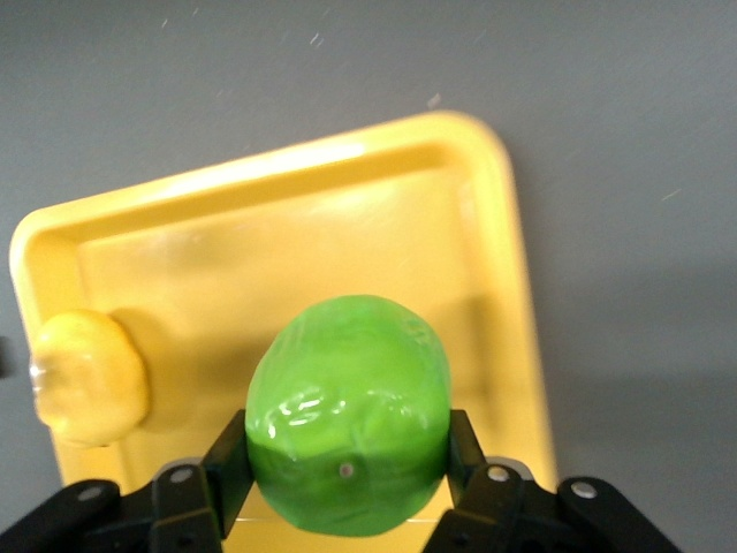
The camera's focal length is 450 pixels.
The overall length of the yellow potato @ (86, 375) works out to 87mm.
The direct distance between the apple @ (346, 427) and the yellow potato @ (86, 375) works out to 214mm.
